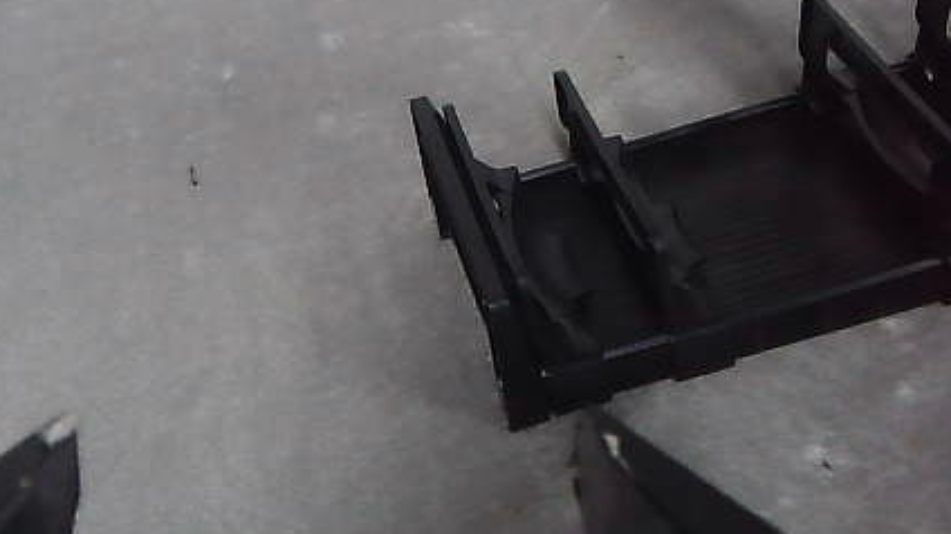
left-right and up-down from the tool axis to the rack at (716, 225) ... right: 165 mm / down: 92 mm
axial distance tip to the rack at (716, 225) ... 302 mm
